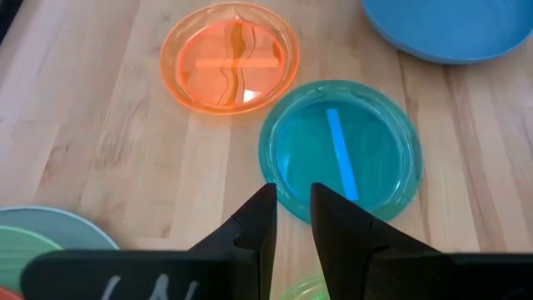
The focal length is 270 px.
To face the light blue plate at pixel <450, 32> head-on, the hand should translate 208 mm right and 82 mm up.
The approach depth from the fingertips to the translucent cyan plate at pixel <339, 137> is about 171 mm.
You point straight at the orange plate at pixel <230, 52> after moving 57 mm left and 58 mm up.
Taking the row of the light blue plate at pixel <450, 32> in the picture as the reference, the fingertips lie below it.
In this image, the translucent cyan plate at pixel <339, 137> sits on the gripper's right.
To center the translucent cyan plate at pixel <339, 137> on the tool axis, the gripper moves 62 mm right and 25 mm down.
